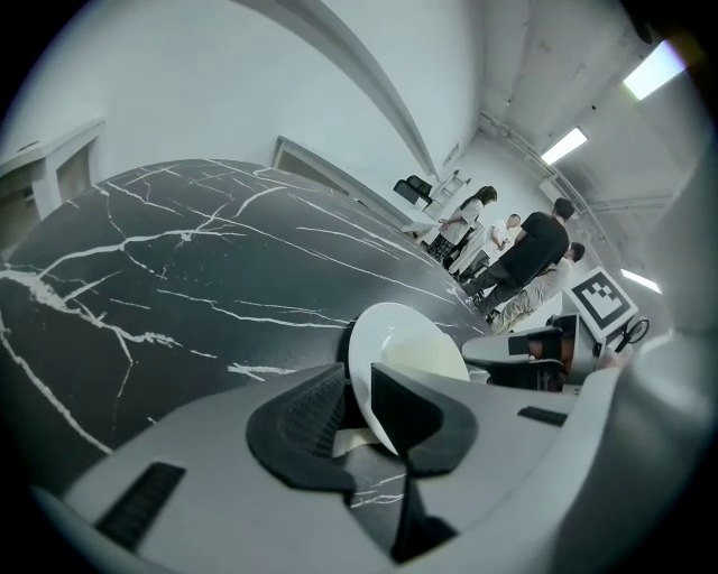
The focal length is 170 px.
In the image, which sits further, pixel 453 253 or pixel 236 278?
pixel 453 253

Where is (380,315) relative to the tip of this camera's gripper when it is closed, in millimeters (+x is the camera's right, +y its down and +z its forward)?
(14, -23, 53)

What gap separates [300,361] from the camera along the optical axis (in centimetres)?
10.4

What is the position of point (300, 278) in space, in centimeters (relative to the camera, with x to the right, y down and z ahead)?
(-5.5, -0.6, 15.6)

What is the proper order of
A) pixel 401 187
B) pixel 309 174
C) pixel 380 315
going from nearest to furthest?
pixel 380 315 < pixel 309 174 < pixel 401 187

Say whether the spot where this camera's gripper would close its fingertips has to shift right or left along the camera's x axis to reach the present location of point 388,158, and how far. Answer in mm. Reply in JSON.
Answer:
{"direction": "right", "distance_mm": 364}

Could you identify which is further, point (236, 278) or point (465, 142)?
point (465, 142)

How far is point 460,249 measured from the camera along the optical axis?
231.3 cm

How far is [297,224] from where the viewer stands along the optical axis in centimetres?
22.2

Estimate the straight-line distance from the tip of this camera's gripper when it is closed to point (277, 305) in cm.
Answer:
8.1

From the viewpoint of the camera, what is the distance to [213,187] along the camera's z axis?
0.179 meters

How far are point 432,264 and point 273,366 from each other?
0.452 m

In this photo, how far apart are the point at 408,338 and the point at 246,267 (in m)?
0.170

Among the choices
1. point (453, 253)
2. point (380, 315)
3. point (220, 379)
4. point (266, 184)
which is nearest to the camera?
point (220, 379)

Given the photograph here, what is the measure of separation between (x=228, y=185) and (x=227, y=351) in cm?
25.7

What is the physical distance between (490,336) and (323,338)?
0.169m

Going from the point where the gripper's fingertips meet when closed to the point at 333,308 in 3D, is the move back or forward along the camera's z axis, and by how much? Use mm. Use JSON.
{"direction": "forward", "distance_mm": 43}

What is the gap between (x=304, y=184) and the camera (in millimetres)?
368

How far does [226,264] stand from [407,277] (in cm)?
26.0

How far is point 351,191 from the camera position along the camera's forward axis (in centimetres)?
69.5

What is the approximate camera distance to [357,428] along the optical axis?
0.318 ft

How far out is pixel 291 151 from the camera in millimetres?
797

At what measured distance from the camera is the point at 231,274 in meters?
0.118

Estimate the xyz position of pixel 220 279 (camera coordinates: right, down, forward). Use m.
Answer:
(-0.107, -0.004, 0.110)

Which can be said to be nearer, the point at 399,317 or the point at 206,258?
the point at 206,258

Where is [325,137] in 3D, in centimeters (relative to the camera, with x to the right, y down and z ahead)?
(-24.1, -110.1, 101.5)

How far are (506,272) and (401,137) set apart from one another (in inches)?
74.31
